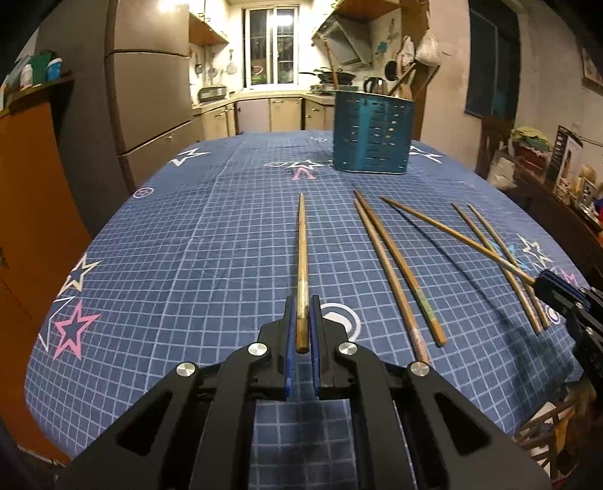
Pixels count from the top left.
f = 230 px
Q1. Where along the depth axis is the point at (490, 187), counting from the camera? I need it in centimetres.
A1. ~38 cm

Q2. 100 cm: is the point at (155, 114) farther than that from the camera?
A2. No

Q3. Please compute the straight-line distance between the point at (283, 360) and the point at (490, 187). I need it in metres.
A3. ~0.56 m

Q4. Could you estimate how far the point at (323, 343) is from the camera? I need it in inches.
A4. ~3 in

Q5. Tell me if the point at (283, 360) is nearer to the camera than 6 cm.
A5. No

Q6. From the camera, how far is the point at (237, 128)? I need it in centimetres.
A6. ~250 cm

